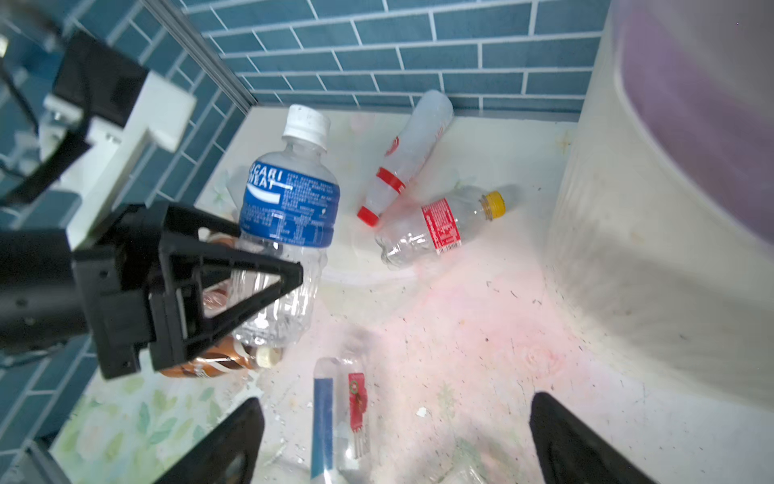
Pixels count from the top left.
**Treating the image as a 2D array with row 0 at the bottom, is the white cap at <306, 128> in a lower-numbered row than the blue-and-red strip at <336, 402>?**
No

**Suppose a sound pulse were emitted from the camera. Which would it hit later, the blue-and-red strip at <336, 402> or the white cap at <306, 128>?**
The blue-and-red strip

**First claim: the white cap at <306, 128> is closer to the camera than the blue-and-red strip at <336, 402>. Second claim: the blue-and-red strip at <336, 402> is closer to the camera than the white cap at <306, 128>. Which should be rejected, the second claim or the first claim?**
The second claim

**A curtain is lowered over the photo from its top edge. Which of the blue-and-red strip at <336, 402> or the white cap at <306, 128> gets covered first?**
The white cap

